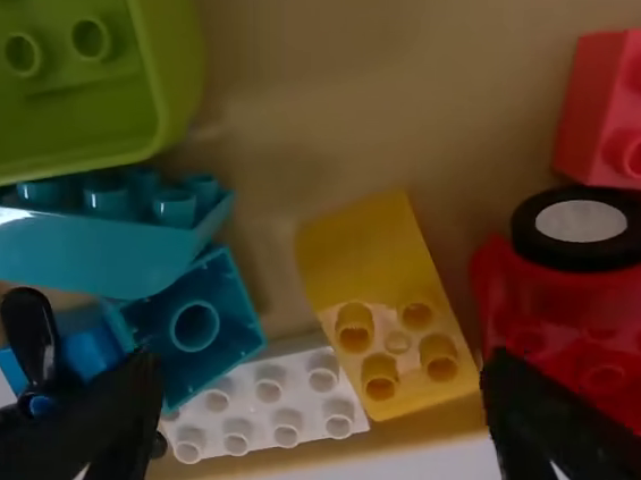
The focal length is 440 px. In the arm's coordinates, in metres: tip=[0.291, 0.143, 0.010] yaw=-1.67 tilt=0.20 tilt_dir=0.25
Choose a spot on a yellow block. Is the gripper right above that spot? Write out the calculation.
Yellow block: pixel (372, 286)
Spot straight below the gripper: (322, 333)
Offset right in the picture ~ 0.012 m
Offset up in the picture ~ 0.011 m
Picture right, in the arm's axes = (cos(yaw), sin(yaw)) = (cos(-1.67), sin(-1.67)) = (-0.099, -0.995)
Picture up, in the arm's axes = (-sin(yaw), cos(yaw)) = (0.995, -0.099)
Move = offset right * picture right + offset up * picture up = 0.012 * (-0.099, -0.995) + 0.011 * (0.995, -0.099) = (0.010, -0.013) m
New position = tip + move = (0.291, 0.143) + (0.010, -0.013) = (0.301, 0.130) m
Length of the move = sqrt(0.010**2 + (-0.013)**2) = 0.016 m
Lined up (within 0.02 m)? 0.016 < 0.02, so yes
